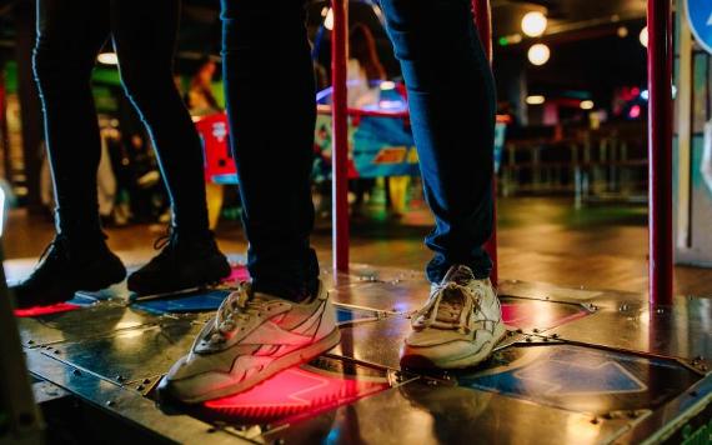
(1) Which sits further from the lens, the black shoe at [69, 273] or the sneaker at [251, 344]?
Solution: black shoe
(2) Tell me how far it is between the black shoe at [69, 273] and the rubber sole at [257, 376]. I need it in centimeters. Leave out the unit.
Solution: 81
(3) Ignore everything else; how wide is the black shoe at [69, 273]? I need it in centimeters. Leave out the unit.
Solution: 11
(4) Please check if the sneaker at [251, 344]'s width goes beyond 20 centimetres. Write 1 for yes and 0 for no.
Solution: 0
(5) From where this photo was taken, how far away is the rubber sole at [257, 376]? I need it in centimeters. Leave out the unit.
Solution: 130
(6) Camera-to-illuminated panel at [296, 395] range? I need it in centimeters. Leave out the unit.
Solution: 129
